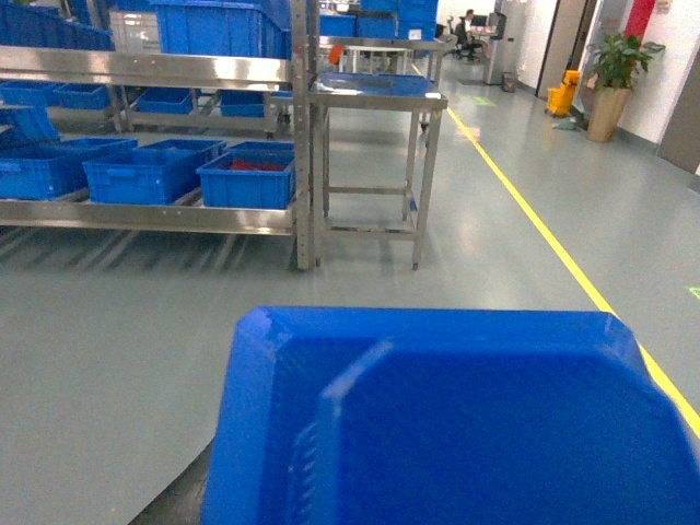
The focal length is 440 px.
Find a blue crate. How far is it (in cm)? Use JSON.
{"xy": [226, 188], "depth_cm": 173.7}
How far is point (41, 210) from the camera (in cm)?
175.9
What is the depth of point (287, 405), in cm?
6.9
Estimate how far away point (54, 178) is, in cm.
180.1
